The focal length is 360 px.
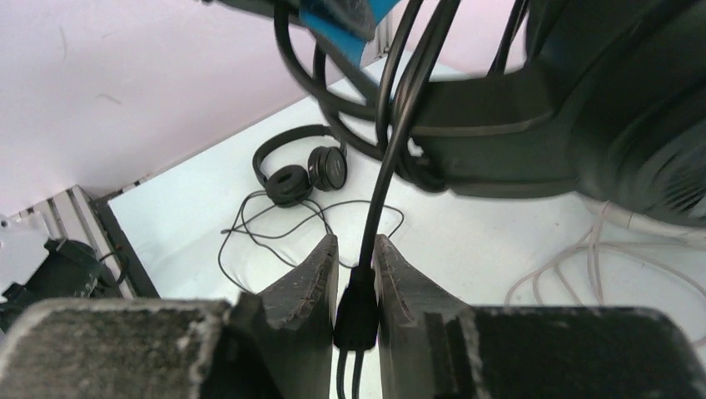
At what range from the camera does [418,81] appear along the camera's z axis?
90 millimetres

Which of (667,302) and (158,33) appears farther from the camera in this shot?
(158,33)

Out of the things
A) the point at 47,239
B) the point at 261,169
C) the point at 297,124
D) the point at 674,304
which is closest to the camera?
the point at 47,239

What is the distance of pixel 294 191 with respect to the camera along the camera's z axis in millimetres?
515

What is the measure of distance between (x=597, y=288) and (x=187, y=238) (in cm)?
54.4

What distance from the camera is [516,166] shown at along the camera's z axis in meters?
0.093

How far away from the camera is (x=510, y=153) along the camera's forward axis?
8.8 cm

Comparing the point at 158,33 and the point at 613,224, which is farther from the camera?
the point at 158,33

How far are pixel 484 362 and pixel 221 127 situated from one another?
2.566 feet

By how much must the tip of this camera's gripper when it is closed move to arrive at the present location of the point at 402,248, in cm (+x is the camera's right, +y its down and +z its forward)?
(6.3, 4.7, 33.3)

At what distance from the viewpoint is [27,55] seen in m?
0.486

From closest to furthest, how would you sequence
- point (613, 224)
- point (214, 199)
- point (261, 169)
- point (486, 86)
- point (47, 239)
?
1. point (486, 86)
2. point (47, 239)
3. point (613, 224)
4. point (214, 199)
5. point (261, 169)

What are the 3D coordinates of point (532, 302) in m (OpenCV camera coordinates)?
(0.207, 0.120, 0.418)

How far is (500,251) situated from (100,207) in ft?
2.069

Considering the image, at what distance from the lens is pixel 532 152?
8.6 cm

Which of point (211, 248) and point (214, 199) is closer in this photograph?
point (211, 248)

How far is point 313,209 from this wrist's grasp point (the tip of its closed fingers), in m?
0.376

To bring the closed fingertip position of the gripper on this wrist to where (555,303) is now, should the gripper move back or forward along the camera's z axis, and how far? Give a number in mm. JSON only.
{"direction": "forward", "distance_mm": 265}

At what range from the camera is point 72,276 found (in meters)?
0.338

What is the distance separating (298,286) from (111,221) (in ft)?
1.956

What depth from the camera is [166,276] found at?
0.479 metres

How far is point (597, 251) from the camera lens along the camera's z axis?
452 mm

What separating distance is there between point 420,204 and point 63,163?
58.4 cm

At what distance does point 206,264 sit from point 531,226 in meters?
0.449

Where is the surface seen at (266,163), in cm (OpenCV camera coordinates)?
(-15.4, -6.3, 61.9)

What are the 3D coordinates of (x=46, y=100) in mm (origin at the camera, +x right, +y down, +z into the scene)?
(-460, -148, 526)

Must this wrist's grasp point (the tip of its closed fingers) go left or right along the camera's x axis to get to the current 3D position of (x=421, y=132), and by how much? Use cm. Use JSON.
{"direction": "right", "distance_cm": 1.7}
